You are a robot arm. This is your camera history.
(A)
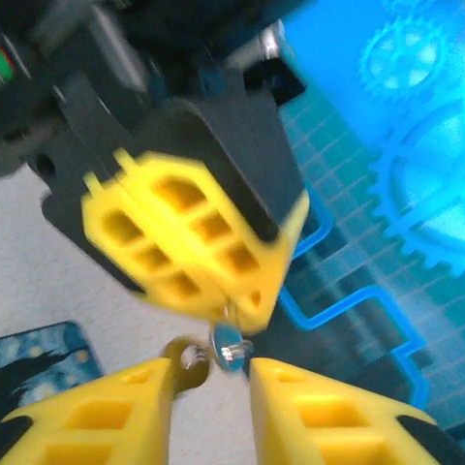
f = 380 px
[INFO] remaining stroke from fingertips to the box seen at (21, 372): 165 millimeters
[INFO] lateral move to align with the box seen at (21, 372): left by 158 millimeters
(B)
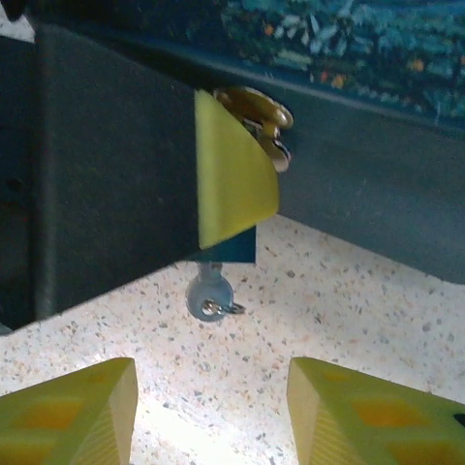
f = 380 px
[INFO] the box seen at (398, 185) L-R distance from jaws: right by 52 millimeters
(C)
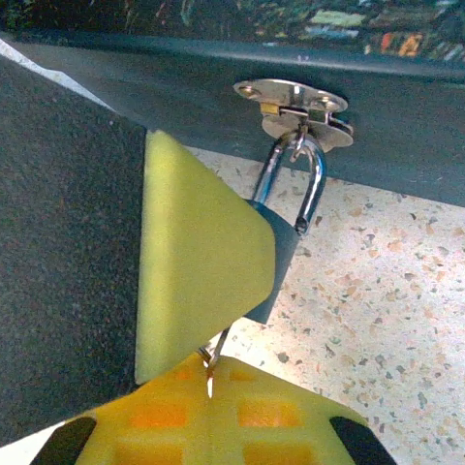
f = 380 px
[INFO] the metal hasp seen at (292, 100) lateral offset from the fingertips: right by 16 millimeters
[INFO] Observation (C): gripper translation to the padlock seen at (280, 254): right by 15 millimeters, up by 32 millimeters, forward by 4 millimeters
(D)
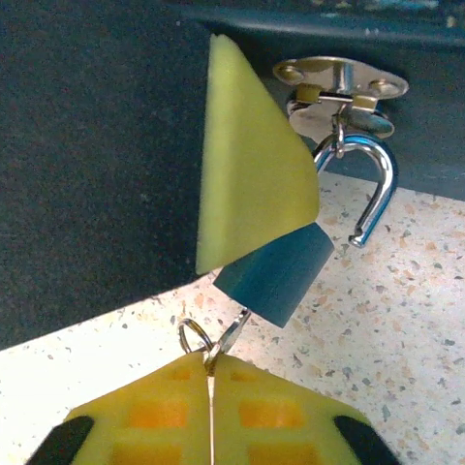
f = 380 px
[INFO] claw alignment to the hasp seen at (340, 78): right by 22 millimeters, up by 68 millimeters
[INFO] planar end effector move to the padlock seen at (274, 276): right by 14 millimeters, up by 26 millimeters
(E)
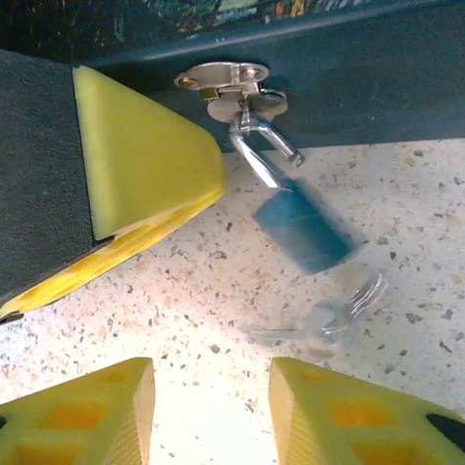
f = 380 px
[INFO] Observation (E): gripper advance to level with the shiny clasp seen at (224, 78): 25 millimeters
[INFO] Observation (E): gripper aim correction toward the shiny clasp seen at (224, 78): right by 3 millimeters, up by 66 millimeters
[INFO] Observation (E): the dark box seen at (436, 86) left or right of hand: right
